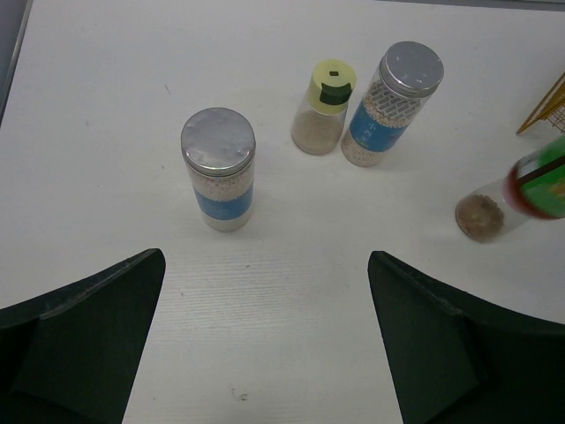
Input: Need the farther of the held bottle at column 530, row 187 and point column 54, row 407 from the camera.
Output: the held bottle at column 530, row 187
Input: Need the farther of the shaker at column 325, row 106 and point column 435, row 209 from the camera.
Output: point column 435, row 209
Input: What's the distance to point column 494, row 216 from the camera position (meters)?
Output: 0.375 meters
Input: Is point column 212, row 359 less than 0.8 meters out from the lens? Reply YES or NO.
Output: YES
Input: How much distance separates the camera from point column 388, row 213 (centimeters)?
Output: 41.7 centimeters
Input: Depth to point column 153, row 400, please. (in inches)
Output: 12.8 inches
